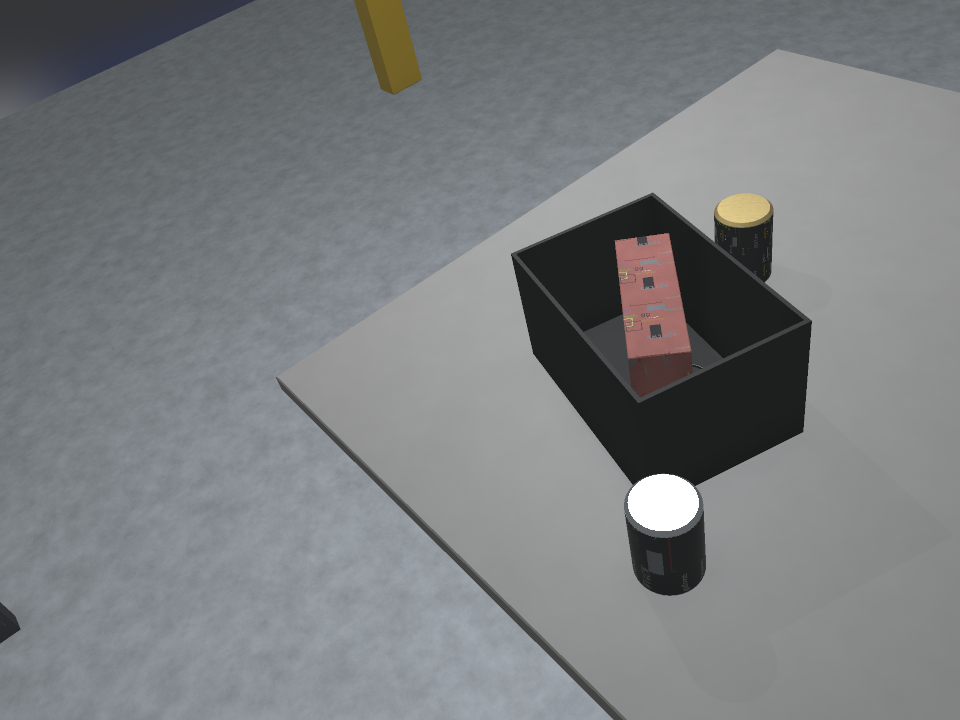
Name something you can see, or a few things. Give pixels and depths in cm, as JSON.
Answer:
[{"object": "can", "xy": [746, 231], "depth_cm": 109.4}]

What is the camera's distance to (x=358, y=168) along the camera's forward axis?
3343mm

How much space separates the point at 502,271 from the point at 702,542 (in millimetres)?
599

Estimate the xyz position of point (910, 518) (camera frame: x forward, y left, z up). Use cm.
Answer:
(86.7, -43.7, -16.1)

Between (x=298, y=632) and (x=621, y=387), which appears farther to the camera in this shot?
(x=298, y=632)

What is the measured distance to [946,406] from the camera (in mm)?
957

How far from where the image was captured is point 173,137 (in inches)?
153.88

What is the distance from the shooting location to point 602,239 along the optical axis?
3.546 ft

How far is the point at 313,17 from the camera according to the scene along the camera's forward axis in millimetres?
4667

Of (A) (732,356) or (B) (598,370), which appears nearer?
(A) (732,356)

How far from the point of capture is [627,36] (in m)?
3.699

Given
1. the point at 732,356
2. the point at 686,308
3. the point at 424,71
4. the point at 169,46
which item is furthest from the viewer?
the point at 169,46

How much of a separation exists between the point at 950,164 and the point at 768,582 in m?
0.778

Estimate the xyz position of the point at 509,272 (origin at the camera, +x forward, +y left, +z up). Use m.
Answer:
(1.298, -0.045, 0.133)

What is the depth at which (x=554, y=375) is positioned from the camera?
1.096 m

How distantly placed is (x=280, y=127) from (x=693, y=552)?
3.354 meters

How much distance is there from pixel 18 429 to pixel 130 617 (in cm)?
92.2

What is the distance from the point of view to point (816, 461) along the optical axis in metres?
0.940
